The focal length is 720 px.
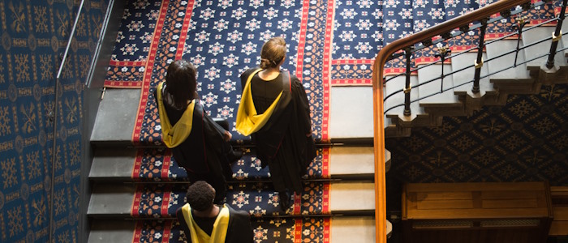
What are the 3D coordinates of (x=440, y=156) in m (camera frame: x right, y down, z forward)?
(1.76, 0.40, 8.07)

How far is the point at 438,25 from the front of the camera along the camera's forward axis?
6270 mm

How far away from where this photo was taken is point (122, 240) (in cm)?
695

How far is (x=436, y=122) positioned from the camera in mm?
7070

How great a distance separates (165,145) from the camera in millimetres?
7195

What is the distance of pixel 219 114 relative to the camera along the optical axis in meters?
7.31

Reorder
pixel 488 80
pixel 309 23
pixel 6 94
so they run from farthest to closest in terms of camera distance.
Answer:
pixel 309 23, pixel 488 80, pixel 6 94

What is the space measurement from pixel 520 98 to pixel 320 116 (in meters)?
2.06

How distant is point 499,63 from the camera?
6.78m

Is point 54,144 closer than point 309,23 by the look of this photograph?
Yes

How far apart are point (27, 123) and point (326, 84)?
2999mm

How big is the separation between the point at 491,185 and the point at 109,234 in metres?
4.38

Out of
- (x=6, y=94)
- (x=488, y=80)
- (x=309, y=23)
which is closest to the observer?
(x=6, y=94)

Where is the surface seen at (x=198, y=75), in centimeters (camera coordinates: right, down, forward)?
(-91, -49, 764)

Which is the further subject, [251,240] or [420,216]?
[420,216]

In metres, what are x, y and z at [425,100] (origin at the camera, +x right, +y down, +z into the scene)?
(1.35, -0.20, 6.84)

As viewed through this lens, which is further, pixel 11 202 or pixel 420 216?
pixel 420 216

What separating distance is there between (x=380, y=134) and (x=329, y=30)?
5.80 feet

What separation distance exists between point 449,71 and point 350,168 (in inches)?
53.7

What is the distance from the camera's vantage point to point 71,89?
6.86 m

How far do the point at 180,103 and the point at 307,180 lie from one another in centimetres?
167

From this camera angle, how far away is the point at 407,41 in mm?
6344

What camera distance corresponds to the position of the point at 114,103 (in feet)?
24.7
